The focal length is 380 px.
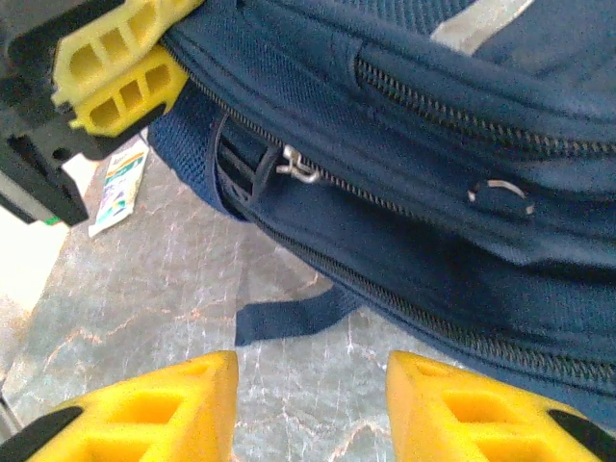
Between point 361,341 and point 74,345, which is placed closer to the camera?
point 361,341

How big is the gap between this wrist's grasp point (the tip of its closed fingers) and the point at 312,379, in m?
0.151

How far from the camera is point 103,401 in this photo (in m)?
0.066

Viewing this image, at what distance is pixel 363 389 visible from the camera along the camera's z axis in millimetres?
212

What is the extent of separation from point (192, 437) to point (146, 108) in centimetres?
12.1

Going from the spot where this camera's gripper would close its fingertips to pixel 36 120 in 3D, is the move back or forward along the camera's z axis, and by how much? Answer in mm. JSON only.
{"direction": "forward", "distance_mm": 20}

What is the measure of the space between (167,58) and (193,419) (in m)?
0.125

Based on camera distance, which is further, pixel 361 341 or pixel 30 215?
pixel 361 341

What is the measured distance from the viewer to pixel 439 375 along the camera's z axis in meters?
0.076

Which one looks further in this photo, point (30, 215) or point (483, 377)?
point (30, 215)

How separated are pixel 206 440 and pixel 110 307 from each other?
1.275ft

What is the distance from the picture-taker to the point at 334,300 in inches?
9.46

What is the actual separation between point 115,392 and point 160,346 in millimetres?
287

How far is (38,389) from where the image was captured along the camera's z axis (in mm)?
435

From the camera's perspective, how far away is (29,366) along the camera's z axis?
46.9 centimetres

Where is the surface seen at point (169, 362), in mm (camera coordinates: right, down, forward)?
(-120, 113, 316)

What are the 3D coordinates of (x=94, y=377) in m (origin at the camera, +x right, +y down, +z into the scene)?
(-0.218, 0.151, 0.374)

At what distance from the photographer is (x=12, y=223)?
1.785 ft

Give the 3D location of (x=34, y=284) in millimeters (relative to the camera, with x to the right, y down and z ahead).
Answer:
(-430, 87, 576)

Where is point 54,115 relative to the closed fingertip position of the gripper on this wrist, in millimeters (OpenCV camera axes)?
(-81, -70, 23)

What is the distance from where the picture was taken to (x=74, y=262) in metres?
0.493

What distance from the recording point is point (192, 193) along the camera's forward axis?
38.0 centimetres

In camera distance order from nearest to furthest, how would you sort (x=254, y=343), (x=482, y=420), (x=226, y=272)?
(x=482, y=420) < (x=254, y=343) < (x=226, y=272)

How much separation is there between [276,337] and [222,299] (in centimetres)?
6.7

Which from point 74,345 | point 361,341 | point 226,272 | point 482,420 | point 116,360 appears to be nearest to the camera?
point 482,420

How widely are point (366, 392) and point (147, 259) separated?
0.901ft

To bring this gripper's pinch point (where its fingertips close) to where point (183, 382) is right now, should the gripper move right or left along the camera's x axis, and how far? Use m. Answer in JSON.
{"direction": "left", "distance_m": 0.026}
